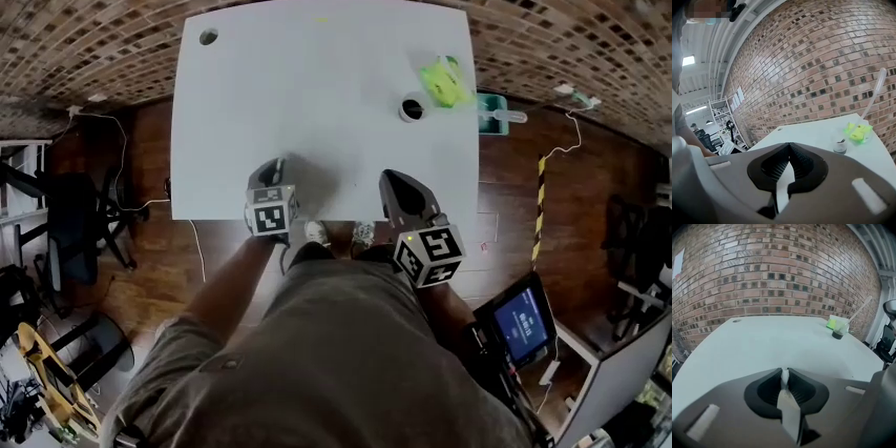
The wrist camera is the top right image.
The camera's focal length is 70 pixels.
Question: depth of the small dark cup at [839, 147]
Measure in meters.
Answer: 0.164

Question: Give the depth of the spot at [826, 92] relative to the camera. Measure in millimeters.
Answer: 433

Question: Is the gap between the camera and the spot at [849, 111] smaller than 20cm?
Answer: no

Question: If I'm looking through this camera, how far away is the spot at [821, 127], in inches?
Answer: 16.0

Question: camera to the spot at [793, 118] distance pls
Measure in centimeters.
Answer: 67.9

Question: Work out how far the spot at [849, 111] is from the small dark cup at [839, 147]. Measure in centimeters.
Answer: 39.7

